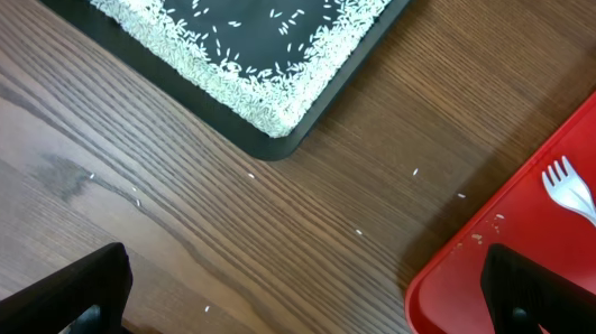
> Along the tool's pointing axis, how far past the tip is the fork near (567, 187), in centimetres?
Around 17 cm
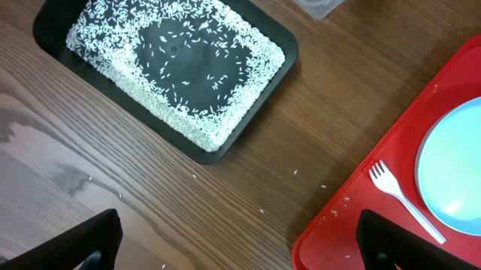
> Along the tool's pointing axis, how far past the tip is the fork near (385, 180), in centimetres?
Around 20 cm
